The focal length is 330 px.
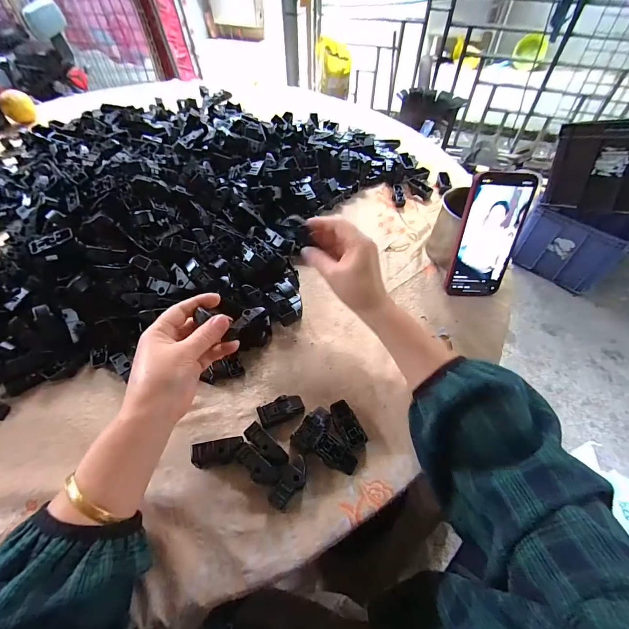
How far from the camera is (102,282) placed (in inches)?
15.64

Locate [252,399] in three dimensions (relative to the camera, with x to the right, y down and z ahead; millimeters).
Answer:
(-69, 96, 370)

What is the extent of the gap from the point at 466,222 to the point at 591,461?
1.117m

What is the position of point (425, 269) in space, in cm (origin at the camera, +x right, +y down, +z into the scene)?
(17.1, -6.8, 50.7)

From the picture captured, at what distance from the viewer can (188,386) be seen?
0.290 metres

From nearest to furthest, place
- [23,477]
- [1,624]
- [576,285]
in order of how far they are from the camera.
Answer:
[1,624] < [23,477] < [576,285]

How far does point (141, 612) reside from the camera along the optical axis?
256mm

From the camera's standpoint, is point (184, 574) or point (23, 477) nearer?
point (184, 574)

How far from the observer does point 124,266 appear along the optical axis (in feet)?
1.315

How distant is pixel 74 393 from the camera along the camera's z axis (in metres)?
0.378

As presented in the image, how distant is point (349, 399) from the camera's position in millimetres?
376

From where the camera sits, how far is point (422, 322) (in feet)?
1.458

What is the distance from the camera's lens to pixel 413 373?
33.4 centimetres

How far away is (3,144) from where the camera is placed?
0.729 m

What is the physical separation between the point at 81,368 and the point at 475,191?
20.45 inches

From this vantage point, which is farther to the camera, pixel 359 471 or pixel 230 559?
pixel 359 471

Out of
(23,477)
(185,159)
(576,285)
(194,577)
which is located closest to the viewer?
(194,577)

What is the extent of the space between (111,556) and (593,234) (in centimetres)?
193.3

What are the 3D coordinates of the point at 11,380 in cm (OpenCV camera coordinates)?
(-33.6, 7.4, 37.0)

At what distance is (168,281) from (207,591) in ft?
1.030

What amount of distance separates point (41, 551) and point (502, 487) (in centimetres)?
34.5

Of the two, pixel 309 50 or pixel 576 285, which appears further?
pixel 309 50

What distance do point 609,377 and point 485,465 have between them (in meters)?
1.539
